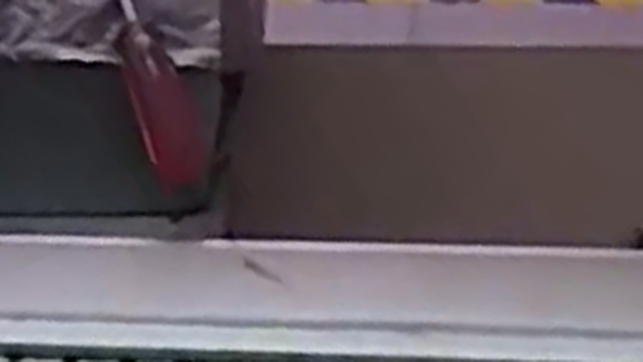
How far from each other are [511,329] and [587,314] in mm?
25

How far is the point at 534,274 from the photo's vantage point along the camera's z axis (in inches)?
19.60

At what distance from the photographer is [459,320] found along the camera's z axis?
1.597ft

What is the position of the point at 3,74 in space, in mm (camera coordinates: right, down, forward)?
(-132, -44, 600)

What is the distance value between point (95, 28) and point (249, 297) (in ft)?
0.534

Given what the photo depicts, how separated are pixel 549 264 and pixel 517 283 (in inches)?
0.61

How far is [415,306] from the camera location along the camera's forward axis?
1.611 ft

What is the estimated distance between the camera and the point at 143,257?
51.1 cm

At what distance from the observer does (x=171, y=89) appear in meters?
0.564

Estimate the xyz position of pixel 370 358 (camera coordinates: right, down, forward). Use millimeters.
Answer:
(16, 58, 481)

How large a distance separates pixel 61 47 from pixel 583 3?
1.365 metres

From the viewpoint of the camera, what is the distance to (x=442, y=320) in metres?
0.488

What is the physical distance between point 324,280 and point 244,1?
6.68 inches

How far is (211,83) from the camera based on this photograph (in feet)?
1.902

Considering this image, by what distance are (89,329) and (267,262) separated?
6.5 cm

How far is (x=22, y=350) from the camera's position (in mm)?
490

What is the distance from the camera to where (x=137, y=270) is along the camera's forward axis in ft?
1.666

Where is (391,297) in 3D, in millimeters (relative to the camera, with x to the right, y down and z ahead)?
(24, 39, 494)
